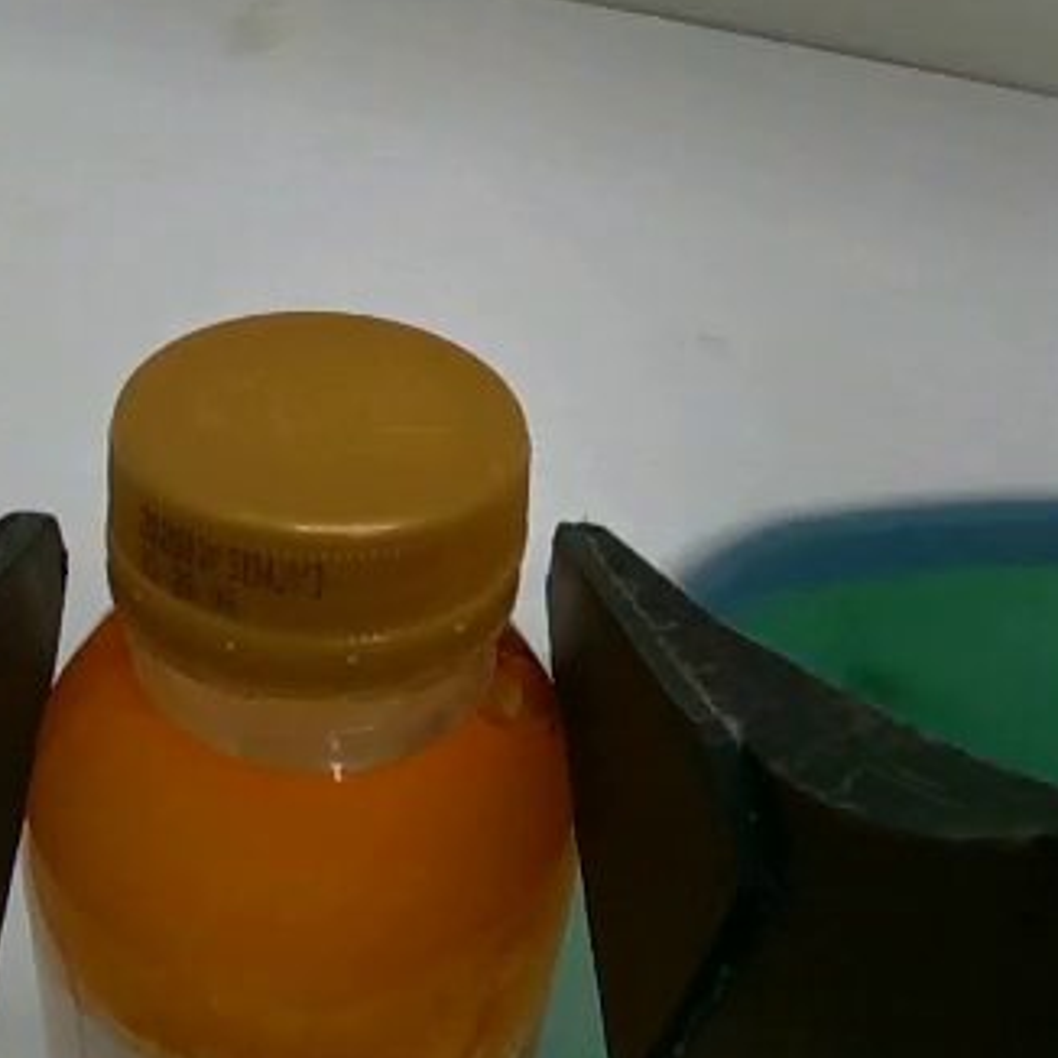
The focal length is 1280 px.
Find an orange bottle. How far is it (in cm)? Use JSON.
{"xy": [303, 848], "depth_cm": 11.1}
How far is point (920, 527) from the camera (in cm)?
31.6
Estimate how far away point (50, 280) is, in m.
0.56
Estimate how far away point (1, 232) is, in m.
0.57
